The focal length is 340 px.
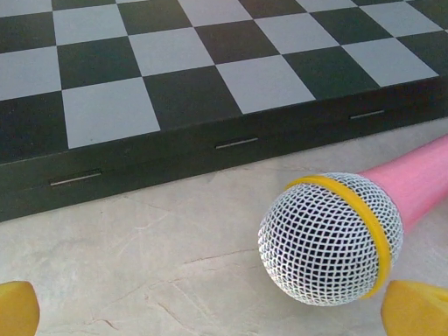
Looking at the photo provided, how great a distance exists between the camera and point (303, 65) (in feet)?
0.632

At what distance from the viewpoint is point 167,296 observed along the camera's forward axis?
5.78 inches

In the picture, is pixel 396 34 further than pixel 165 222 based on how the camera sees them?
Yes

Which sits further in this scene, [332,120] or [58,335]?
[332,120]

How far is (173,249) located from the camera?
0.528 ft

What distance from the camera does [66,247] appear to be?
157 mm

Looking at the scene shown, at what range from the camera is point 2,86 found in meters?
0.162

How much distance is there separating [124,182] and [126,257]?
3.7cm

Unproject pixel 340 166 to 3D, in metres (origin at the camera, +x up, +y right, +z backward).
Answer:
(0.001, 0.067, -0.202)

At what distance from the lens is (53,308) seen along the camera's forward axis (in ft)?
0.456

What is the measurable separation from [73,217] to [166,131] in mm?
65

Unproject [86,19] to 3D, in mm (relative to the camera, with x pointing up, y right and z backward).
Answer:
(90, -84, -205)

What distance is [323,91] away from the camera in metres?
0.179

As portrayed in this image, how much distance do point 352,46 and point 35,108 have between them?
0.584ft

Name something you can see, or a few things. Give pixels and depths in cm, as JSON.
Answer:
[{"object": "toy microphone", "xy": [342, 231], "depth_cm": 11.8}, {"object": "chessboard", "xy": [151, 58], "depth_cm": 18.5}]

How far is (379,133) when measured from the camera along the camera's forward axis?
0.219m

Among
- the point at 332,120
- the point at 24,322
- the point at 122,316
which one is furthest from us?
the point at 332,120

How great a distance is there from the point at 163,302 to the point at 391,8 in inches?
9.54
